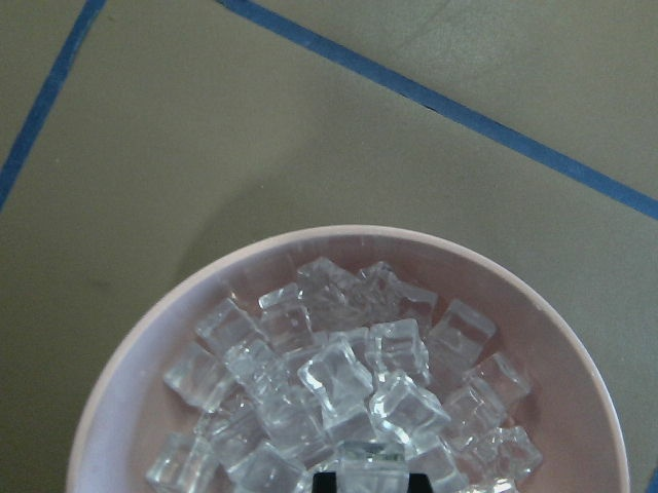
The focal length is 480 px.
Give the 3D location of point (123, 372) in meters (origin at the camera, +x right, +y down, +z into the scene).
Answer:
(-0.075, 0.046, 0.173)

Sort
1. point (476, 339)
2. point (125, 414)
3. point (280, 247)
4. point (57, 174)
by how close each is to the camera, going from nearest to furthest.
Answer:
point (280, 247) < point (125, 414) < point (476, 339) < point (57, 174)

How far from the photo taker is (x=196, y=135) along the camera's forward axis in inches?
10.45

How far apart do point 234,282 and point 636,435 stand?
9.86 inches

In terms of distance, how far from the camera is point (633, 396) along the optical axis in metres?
0.28

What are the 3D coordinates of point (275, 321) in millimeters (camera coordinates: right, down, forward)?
(-25, 35, 217)

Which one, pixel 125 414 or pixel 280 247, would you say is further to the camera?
pixel 125 414

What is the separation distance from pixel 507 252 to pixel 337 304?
0.377 feet

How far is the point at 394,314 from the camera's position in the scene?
217 mm

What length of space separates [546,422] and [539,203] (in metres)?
0.12

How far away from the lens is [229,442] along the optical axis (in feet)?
0.71

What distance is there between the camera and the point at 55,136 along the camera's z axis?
262 mm

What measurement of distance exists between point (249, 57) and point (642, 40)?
22.8 cm

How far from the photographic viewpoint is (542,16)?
0.898 ft

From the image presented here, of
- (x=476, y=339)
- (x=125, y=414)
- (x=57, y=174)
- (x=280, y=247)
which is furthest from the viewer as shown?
(x=57, y=174)

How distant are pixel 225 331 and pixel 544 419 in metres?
0.15

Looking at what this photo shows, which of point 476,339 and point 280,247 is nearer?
point 280,247

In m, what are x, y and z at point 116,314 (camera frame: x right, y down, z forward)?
(-0.118, 0.039, 0.263)

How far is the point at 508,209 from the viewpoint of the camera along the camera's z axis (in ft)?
0.89

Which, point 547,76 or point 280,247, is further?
point 547,76

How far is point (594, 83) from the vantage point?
27.5 centimetres

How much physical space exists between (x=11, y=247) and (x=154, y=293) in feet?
0.27

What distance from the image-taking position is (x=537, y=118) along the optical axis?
27.3 cm
